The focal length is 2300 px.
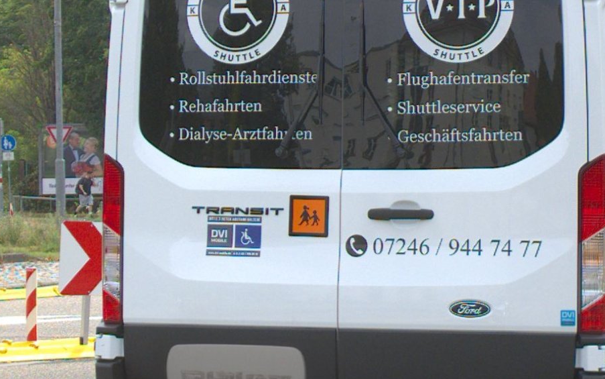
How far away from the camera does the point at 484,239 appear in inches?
312

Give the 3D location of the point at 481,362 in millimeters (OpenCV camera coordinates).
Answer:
(618, 593, 7943)

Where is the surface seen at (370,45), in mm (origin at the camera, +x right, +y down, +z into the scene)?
(237, -499, 8005)

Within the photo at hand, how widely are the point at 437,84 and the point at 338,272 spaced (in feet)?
2.42

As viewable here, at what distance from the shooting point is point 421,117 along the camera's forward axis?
26.3ft

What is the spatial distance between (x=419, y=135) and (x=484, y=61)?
0.34 m

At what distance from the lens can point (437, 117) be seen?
26.2 feet

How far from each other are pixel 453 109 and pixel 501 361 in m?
0.89

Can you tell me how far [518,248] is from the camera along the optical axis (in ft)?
26.0

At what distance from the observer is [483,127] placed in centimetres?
802

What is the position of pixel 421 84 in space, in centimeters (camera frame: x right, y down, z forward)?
(41, -36, 796)

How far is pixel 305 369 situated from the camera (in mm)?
8091

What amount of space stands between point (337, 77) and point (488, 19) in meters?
0.57

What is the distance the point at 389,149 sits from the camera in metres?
8.06

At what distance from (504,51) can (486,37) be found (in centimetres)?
19

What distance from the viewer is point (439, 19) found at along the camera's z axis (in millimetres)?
8063

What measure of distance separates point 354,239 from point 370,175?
23 centimetres

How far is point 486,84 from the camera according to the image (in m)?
7.97
